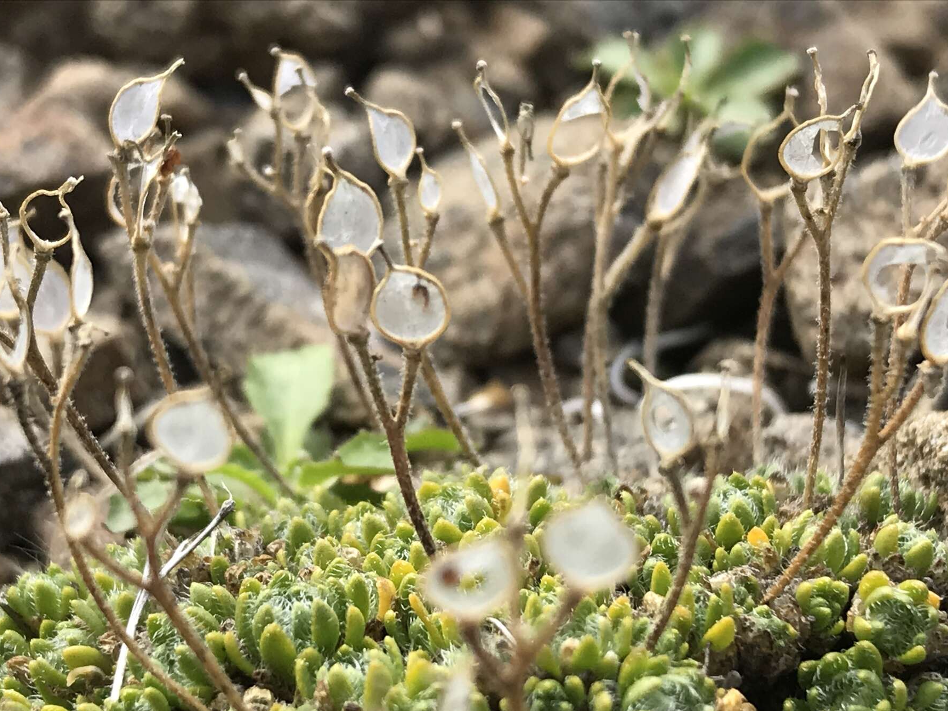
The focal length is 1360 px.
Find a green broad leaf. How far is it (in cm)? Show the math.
Location: (372, 455)
Endpoints: (296, 474), (453, 435)
Apparent span = √((453 − 296)² + (474 − 435)²) = 162 px
Real span ≈ 1.5 cm
Depth = focal length × real span ÷ apparent span = 1360 × 1.5 ÷ 162 = 12.6 cm
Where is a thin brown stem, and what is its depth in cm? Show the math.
Location: (395, 445)
Endpoints: (360, 336), (430, 554)
Apparent span = √((430 − 360)² + (554 − 336)²) = 229 px
Real span ≈ 1.5 cm
Depth = focal length × real span ÷ apparent span = 1360 × 1.5 ÷ 229 = 8.9 cm
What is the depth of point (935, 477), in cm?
10.5
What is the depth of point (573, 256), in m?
0.165
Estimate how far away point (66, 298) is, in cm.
9.0
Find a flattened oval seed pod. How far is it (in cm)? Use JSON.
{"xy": [664, 417], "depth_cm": 7.7}
